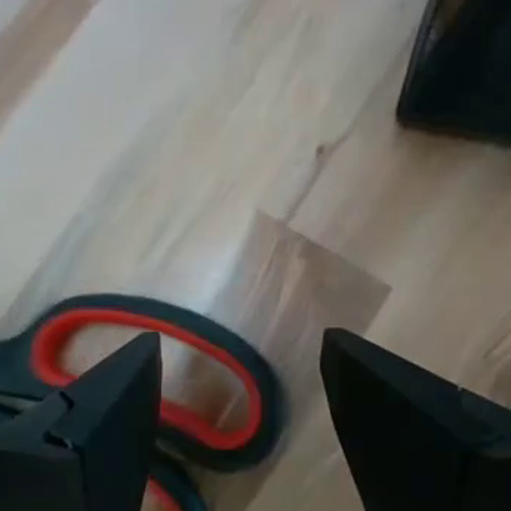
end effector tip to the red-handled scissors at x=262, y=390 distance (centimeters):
1.5
